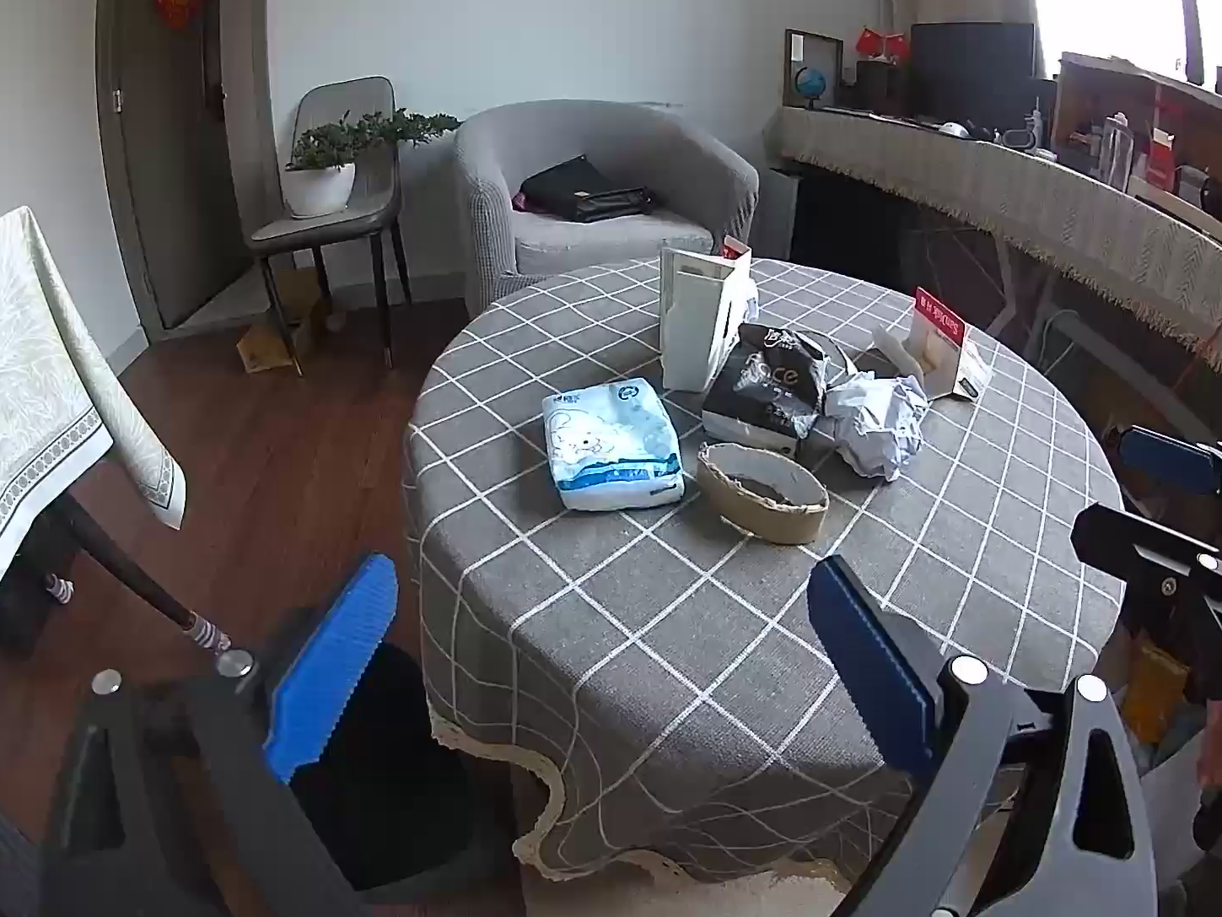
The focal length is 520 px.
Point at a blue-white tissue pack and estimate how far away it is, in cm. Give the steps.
Pixel: (611, 446)
Edges: (547, 462), (676, 436)
Size in the image = √((676 - 547)² + (462 - 436)²) = 132 px
Real size ≈ 5.9 cm
Distance = focal length · real size / size in the image = 520 · 5.9 / 132 = 23.2 cm
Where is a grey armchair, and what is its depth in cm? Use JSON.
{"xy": [616, 137], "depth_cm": 142.0}
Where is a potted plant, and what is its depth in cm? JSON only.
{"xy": [323, 172], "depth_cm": 113.3}
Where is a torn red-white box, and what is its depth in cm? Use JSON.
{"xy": [944, 346], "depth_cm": 29.4}
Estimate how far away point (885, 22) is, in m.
1.290
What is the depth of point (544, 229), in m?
1.150
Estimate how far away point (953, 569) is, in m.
0.182
